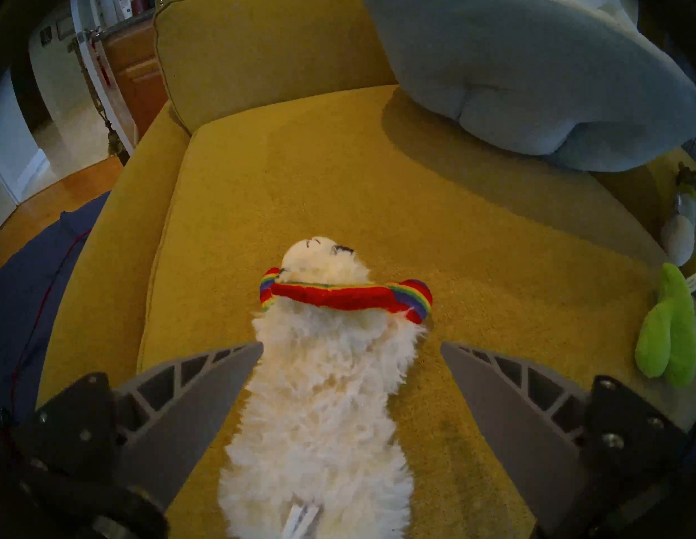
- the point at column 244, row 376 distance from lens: 0.099 m
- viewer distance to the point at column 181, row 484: 0.061 m
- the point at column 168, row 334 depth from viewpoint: 0.197 m
